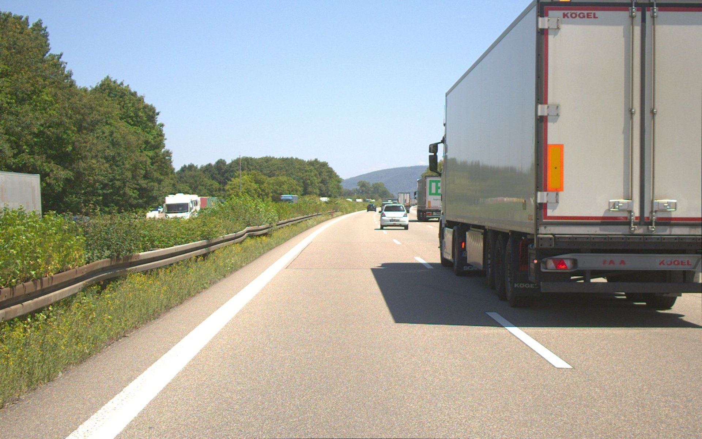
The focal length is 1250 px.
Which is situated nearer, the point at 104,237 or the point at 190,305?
the point at 104,237

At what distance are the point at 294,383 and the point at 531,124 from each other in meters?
7.13

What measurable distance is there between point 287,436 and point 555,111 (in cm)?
744

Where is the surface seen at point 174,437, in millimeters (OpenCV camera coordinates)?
(-1134, 1436, 8137)

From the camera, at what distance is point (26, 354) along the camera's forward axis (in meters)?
10.9

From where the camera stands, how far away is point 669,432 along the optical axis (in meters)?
8.48

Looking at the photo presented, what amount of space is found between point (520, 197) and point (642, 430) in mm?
9390

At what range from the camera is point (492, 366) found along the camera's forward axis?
11742 mm

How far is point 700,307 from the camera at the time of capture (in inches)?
666

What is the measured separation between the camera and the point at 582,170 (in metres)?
14.0

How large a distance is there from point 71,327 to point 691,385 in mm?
6028

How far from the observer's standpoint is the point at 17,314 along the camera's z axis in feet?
37.7

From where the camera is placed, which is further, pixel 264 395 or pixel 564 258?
pixel 564 258

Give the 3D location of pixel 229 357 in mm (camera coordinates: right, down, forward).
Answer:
(-1181, 1404, 12389)

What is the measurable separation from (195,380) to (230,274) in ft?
47.4

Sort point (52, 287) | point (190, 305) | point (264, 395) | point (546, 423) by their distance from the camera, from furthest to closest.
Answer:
point (190, 305) → point (52, 287) → point (264, 395) → point (546, 423)

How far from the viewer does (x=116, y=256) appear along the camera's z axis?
17.1m

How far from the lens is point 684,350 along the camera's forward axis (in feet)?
44.3

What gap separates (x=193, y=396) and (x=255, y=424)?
1.29 meters

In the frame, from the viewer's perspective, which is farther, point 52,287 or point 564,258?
point 564,258

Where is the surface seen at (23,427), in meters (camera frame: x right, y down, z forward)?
(-2.20, 1.42, 8.47)

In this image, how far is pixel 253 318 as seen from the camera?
16.5 meters

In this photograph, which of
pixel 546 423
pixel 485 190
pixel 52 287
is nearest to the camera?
pixel 546 423
